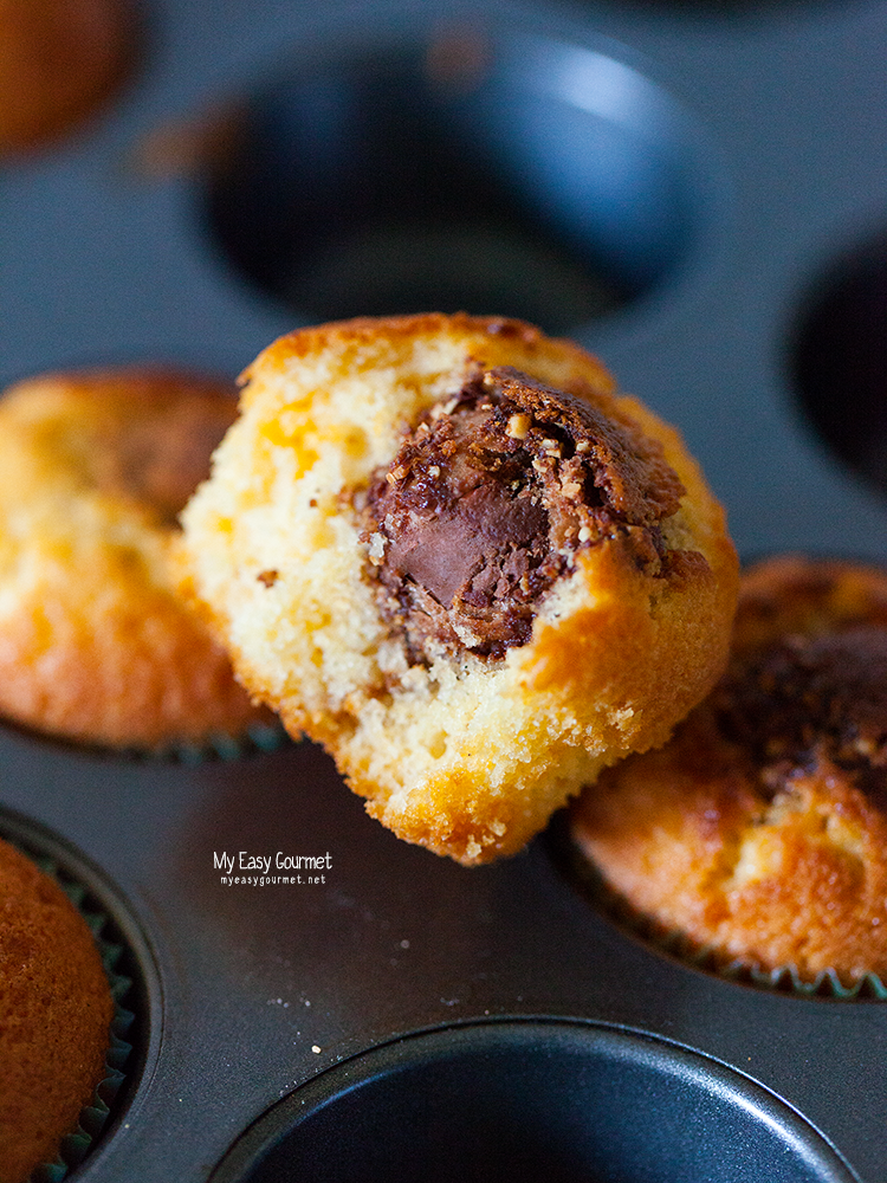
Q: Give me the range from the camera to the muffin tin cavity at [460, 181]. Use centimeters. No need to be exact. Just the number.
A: 32
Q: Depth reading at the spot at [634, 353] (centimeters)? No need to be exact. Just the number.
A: 25
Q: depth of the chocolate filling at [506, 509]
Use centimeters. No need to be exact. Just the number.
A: 18
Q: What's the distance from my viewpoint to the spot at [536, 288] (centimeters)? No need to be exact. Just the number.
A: 31
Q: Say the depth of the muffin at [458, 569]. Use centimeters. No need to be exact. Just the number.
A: 18
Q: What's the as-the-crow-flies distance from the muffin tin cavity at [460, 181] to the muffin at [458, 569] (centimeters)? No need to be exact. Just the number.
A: 16
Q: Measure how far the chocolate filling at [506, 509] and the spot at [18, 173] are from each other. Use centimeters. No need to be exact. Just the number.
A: 14
